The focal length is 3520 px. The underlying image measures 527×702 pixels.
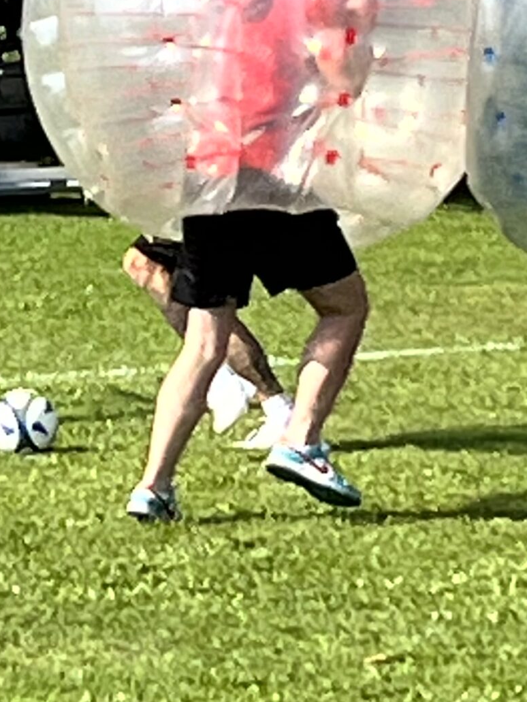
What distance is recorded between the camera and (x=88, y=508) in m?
10.8

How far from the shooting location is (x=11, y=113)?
27.9 m

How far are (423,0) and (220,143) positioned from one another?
769 millimetres

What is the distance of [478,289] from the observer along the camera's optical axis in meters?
18.9

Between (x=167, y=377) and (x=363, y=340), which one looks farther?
(x=363, y=340)

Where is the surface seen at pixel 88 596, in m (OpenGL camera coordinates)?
(-0.46, -0.65, -9.32)

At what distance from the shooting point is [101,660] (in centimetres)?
847

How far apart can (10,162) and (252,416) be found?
48.4 ft

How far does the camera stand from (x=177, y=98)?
10.2 metres

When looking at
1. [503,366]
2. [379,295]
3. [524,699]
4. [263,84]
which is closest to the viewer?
[524,699]

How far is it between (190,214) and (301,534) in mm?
1006

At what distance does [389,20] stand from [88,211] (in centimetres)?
1429

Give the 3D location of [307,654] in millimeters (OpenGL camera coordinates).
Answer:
(108, -745, -8642)

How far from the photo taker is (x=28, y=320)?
54.7ft

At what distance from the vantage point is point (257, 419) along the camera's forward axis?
1290cm

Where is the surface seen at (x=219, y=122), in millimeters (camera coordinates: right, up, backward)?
(-128, 665, -10235)

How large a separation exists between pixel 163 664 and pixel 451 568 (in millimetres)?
1645

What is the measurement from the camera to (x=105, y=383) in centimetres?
1402

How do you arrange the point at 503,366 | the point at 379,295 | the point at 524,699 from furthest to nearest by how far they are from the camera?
the point at 379,295
the point at 503,366
the point at 524,699

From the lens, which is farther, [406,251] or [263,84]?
[406,251]

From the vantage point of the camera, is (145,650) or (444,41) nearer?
(145,650)

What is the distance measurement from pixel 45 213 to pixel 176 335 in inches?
358

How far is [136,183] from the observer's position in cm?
1041
